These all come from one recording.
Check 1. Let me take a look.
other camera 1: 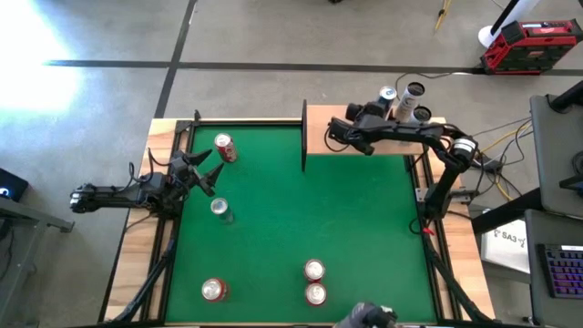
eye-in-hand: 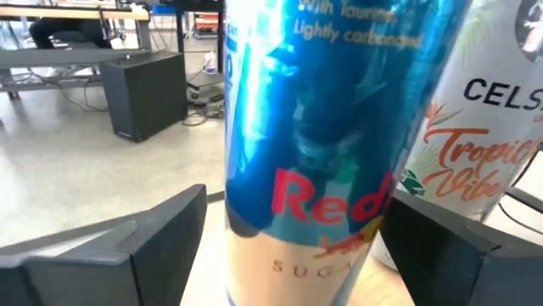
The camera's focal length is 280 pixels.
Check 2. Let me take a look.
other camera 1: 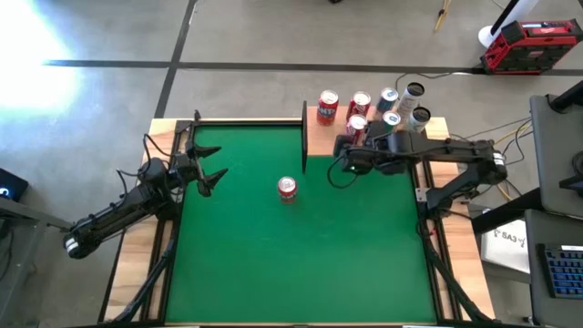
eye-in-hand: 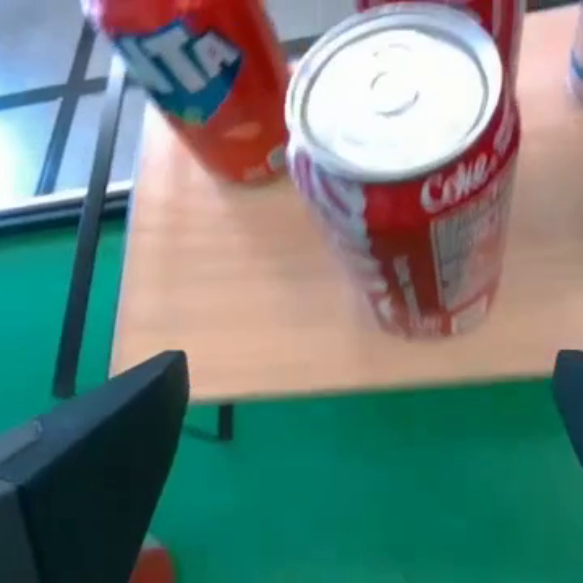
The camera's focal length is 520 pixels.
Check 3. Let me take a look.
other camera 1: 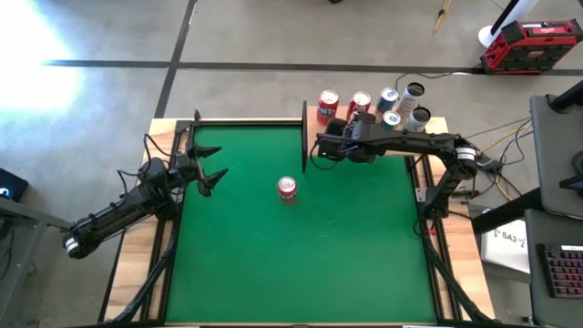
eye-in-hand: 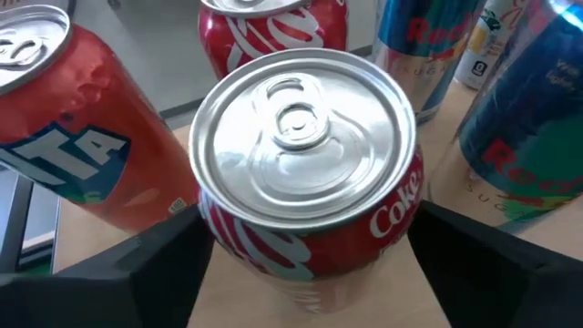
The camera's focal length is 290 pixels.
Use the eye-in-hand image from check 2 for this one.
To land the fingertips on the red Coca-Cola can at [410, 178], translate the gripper 0.8 cm to the right, 3.6 cm up and 3.9 cm forward.
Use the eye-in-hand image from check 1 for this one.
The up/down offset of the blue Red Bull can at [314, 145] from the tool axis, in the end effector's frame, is 3.6 cm up.
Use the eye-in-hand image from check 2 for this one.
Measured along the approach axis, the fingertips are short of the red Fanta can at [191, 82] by 12.9 cm.
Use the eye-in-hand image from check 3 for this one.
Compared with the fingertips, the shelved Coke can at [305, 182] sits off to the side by 0.7 cm to the left.
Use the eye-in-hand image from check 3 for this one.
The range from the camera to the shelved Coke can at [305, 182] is 6.5 cm.
